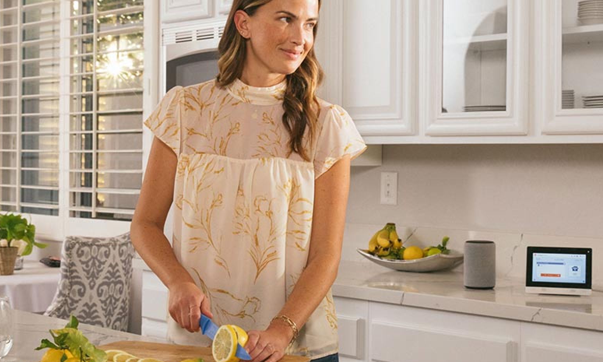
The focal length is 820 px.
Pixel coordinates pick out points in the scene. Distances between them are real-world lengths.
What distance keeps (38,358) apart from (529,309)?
4.41 feet

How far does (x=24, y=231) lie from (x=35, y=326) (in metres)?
2.21

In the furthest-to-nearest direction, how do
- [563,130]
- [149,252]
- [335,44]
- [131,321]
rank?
[131,321]
[335,44]
[563,130]
[149,252]

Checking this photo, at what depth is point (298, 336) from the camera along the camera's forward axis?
5.64 feet

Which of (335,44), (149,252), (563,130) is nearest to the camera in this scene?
(149,252)

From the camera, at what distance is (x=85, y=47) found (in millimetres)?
4551

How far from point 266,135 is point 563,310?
1.01 metres

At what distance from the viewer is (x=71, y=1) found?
4526mm

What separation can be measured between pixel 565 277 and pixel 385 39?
1.04 m

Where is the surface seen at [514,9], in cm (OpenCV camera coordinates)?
(67, -54, 259)

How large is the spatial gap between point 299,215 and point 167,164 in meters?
0.31

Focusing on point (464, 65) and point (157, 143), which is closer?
point (157, 143)

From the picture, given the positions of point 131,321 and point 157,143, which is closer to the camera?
point 157,143

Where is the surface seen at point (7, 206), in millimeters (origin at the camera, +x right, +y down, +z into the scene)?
(-1770, 154, 5022)

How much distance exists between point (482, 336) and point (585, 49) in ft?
3.02

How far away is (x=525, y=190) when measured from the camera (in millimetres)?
2921

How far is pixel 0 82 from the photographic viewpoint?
5.01 m

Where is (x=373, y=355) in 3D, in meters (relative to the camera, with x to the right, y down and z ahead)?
(0.23, 0.55, 2.59)

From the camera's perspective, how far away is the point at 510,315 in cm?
230

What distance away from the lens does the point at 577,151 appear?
280 centimetres

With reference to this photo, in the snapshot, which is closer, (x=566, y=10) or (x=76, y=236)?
(x=566, y=10)

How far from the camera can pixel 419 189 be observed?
10.5ft

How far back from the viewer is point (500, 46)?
2653 millimetres
